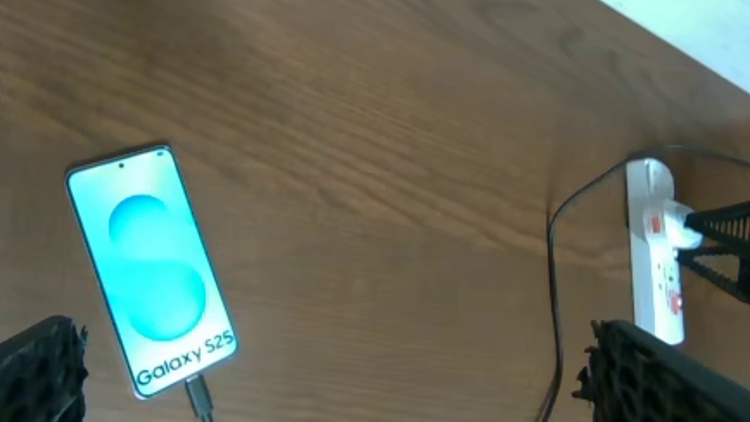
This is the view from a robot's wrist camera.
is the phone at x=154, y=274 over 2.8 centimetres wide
Yes.
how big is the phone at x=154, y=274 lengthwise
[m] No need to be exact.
0.15 metres.
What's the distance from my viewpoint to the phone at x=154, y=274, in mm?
353 millimetres.
